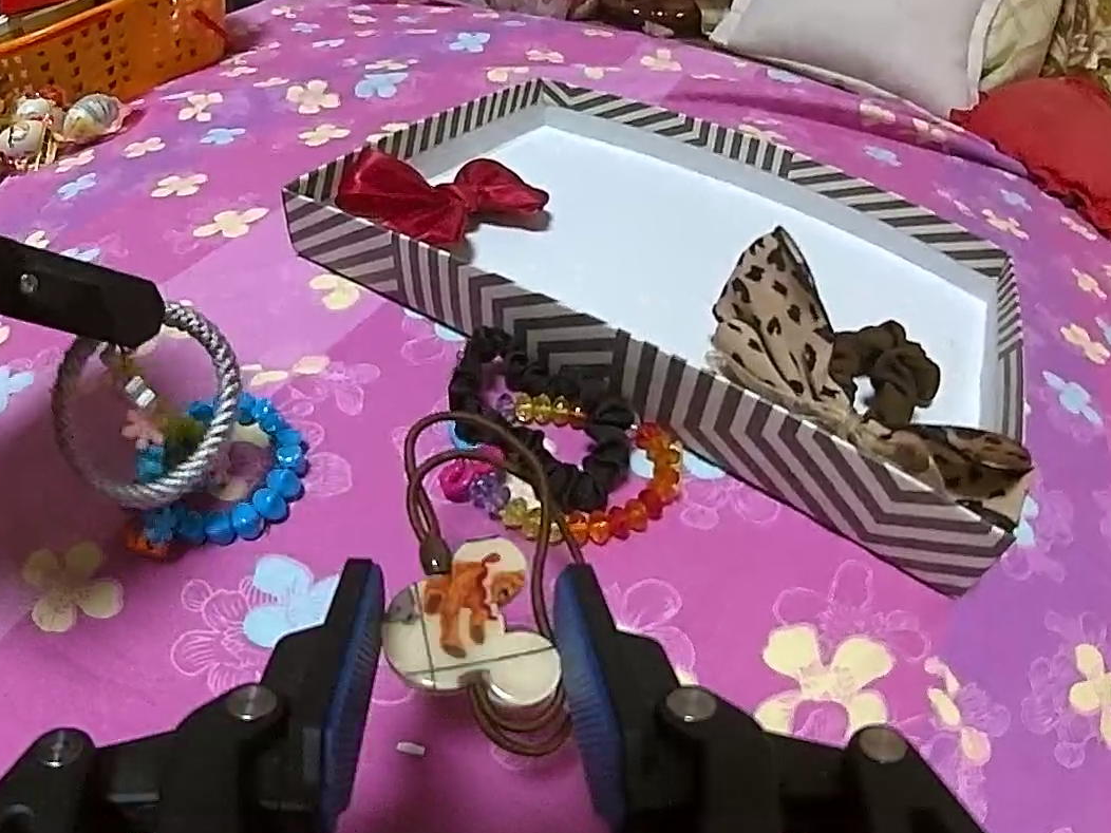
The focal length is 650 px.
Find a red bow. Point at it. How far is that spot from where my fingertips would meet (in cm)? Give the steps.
Where the fingertips would meet: pixel (466, 592), depth ~ 12.9 cm
Red bow: pixel (381, 189), depth ~ 30.2 cm
Forward = object depth - fingertip depth = 30.2 - 12.9 = 17.3 cm
Right of the fingertips ~ -4.0 cm
Down from the fingertips ~ -14.7 cm
Straight-line distance = sqrt(forward**2 + right**2 + down**2) = sqrt(17.3**2 + (-4.0)**2 + (-14.7)**2) = 23.1 cm
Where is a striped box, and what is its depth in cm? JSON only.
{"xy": [915, 528], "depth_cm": 15.9}
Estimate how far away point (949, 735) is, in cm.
13.1
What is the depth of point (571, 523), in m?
0.19
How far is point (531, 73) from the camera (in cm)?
47.3
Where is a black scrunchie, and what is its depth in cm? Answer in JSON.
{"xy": [581, 490], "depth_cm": 19.0}
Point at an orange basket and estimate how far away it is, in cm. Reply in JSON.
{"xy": [164, 32], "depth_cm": 56.3}
